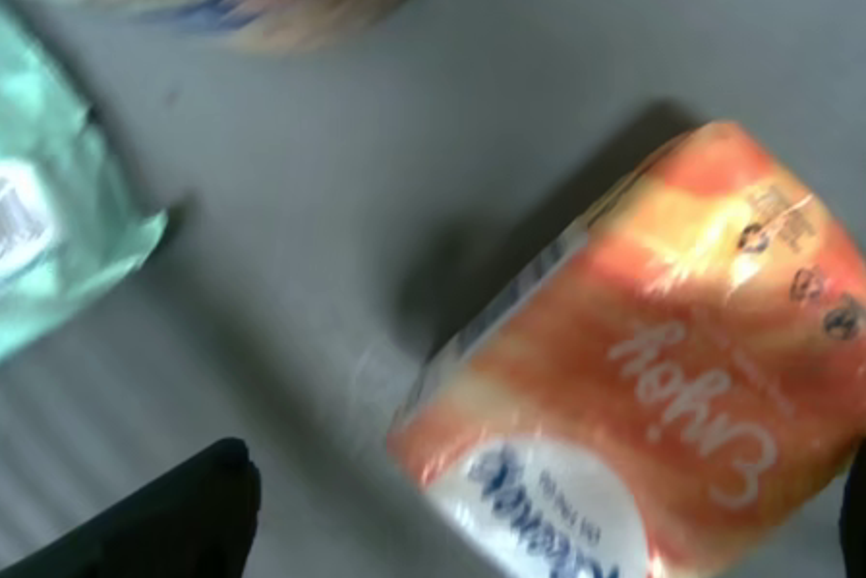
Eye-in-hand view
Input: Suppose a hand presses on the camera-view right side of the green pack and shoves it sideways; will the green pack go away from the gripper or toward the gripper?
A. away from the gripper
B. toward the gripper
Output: A.
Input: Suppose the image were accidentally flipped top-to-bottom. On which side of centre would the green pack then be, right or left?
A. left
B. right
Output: A.
